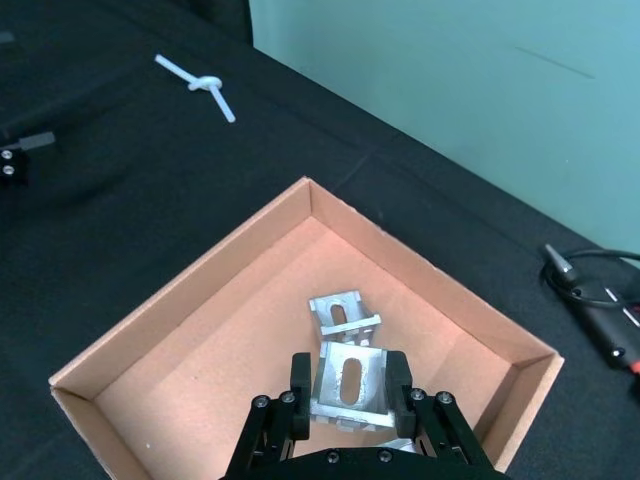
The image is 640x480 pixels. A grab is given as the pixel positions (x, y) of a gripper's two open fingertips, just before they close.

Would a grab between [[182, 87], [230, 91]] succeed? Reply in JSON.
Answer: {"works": false, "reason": "finger_hits_object"}

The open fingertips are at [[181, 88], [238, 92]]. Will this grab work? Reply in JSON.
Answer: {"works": false, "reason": "finger_hits_object"}

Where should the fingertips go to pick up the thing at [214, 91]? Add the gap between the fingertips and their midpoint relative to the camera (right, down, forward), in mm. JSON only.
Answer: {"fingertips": [[193, 104], [218, 75]], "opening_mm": 51, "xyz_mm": [-115, -155, 400]}

